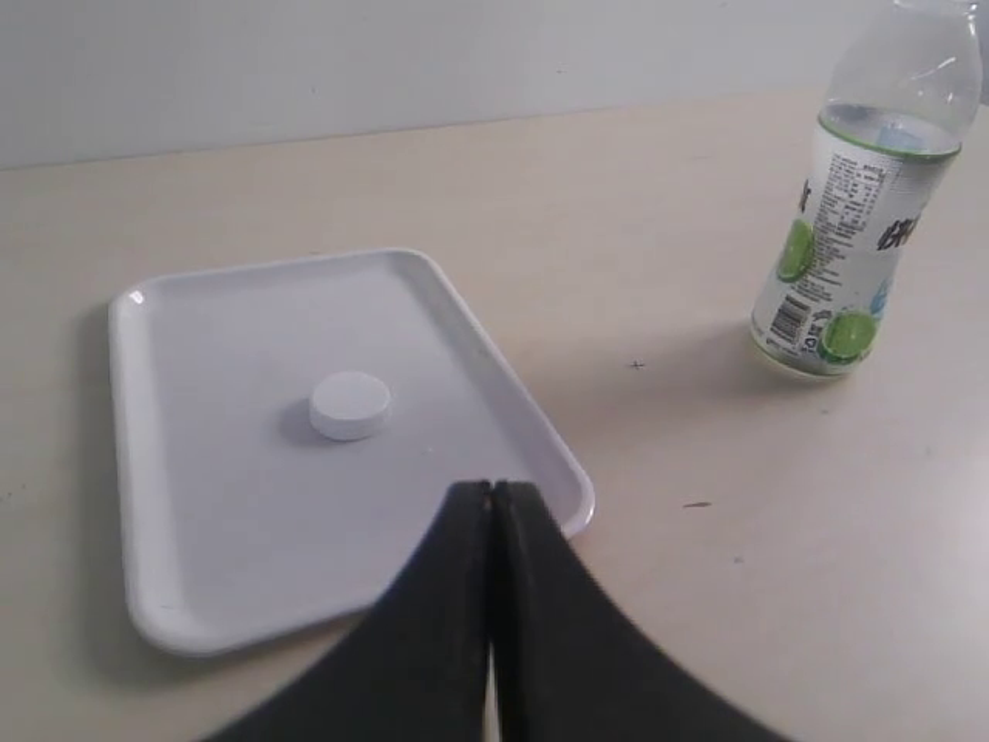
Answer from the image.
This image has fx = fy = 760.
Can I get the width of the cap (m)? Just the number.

0.039

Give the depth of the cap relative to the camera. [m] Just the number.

0.379

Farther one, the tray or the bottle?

bottle

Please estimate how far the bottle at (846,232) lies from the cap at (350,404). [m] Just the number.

0.269

